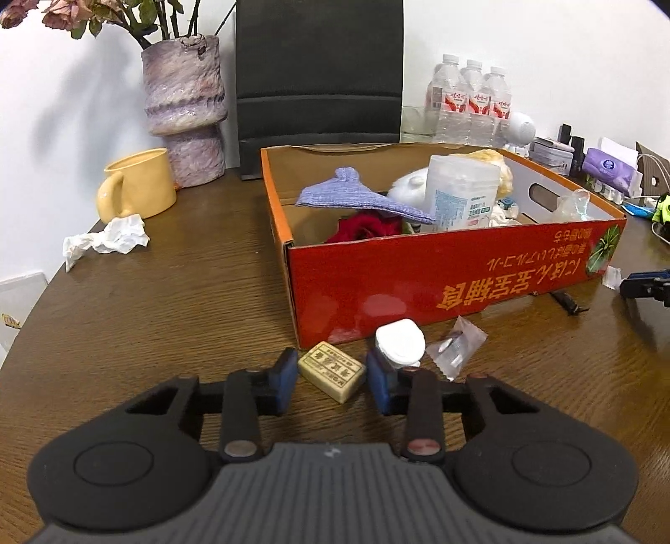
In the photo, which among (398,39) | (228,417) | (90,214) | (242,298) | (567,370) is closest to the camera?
(228,417)

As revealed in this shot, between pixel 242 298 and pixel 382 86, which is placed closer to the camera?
pixel 242 298

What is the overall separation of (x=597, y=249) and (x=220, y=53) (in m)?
0.594

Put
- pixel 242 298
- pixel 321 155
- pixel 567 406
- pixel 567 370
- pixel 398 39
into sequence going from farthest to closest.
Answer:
1. pixel 398 39
2. pixel 321 155
3. pixel 242 298
4. pixel 567 370
5. pixel 567 406

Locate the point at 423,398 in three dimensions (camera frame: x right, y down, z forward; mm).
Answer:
(26, 34, 83)

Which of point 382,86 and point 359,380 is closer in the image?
point 359,380

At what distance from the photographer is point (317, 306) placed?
162 mm

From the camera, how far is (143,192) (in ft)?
1.104

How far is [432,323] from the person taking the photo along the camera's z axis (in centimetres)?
19.9

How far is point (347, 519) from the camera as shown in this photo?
0.131ft

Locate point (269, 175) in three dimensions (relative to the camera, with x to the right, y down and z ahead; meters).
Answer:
(-0.049, -0.081, 0.227)

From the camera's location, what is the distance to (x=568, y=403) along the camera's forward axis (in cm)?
13.9

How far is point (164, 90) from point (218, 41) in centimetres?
11.9

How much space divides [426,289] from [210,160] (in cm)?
41.3

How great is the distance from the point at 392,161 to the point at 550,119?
0.644m

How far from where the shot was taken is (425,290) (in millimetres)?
174

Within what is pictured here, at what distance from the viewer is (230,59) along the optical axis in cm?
41.5

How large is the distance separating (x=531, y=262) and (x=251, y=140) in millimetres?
404

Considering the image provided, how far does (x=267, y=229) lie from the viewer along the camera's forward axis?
0.316 metres

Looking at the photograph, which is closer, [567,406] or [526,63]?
[567,406]

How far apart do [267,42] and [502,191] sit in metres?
0.375

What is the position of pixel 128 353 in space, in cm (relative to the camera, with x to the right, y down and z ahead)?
(-14.0, 5.0, 17.6)

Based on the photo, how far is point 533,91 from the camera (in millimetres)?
561
